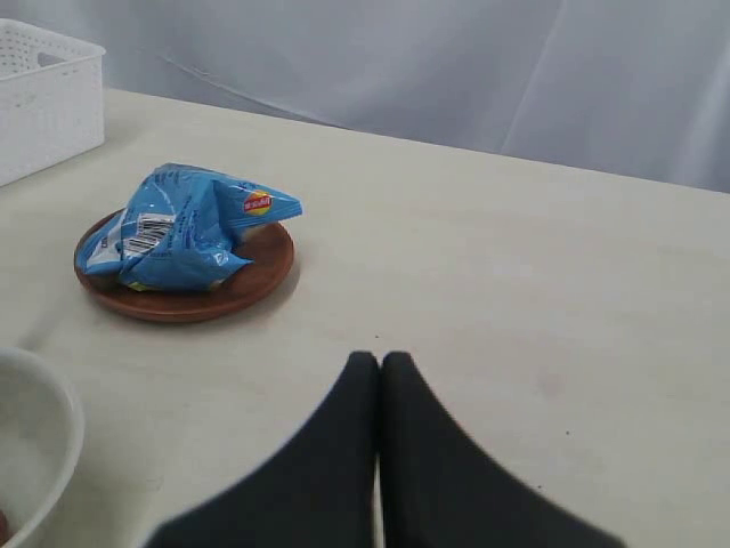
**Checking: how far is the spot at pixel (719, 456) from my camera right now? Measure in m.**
The camera is 0.348 m from the spot at pixel (719, 456).

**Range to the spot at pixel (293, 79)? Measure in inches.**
The spot at pixel (293, 79) sits about 33.5 in away.

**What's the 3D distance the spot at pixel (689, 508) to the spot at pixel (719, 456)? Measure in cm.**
The distance is about 5.3 cm.

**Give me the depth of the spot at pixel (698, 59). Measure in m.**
Roughly 0.715 m.

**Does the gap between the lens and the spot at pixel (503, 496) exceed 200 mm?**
No.

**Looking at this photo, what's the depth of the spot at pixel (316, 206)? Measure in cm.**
Roughly 53.5 cm.

